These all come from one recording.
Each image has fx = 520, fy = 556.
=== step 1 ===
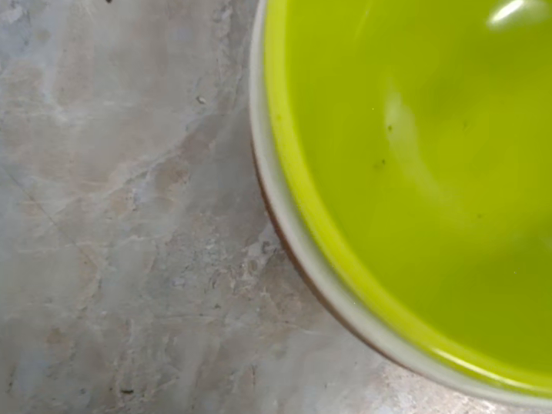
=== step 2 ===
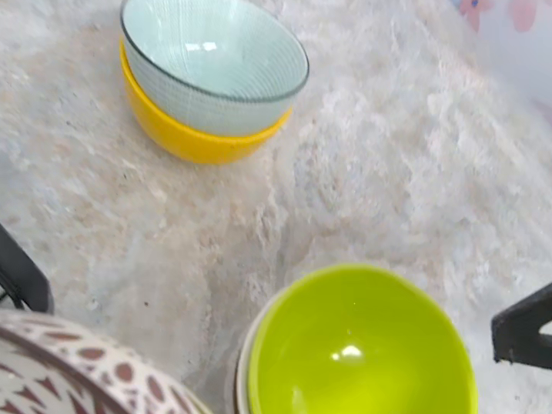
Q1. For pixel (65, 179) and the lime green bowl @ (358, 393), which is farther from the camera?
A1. pixel (65, 179)

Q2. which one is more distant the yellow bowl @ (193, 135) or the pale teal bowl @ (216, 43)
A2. pale teal bowl

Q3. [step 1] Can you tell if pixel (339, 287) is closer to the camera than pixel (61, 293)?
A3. yes

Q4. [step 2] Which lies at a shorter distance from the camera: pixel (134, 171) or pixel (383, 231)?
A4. pixel (134, 171)

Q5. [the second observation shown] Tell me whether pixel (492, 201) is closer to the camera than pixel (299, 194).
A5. no

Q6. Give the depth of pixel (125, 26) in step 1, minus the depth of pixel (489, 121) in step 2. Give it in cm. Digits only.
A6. -33.5

